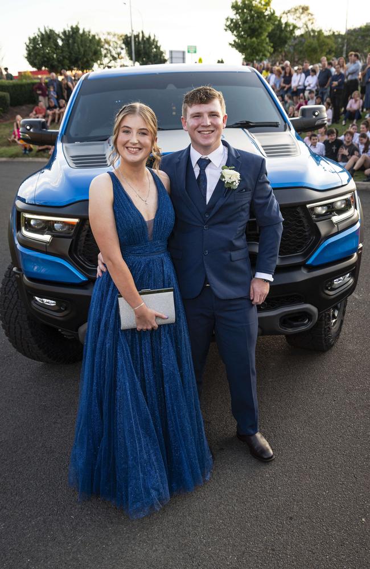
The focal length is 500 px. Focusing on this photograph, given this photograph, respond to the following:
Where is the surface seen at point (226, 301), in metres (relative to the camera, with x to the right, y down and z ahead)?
(0.20, 0.08, 2.40)

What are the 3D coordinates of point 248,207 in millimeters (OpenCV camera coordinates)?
(300, -362, 2361)

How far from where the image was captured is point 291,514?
2186mm

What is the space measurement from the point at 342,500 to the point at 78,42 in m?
49.4

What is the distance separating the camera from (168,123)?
12.5 ft

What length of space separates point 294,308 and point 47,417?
1.60m

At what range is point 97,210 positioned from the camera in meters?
2.07

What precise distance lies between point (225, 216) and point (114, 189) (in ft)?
1.77

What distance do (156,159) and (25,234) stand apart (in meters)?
0.95

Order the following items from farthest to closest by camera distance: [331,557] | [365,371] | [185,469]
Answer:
[365,371]
[185,469]
[331,557]

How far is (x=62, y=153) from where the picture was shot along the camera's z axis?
133 inches

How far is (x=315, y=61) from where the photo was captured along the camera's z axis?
55.8 meters

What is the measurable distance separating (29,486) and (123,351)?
0.86 metres

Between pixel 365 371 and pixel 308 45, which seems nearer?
pixel 365 371

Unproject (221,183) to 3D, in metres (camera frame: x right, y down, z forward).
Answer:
(0.17, -0.46, 2.29)

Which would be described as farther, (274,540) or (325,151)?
(325,151)

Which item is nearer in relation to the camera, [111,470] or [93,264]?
[111,470]

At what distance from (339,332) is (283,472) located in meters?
1.36

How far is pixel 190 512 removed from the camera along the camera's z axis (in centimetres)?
223

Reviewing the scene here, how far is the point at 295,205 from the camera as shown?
2.72 m

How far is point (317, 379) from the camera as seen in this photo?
326 cm

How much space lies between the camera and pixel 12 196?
990 centimetres

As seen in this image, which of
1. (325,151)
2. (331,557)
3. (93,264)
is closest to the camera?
(331,557)
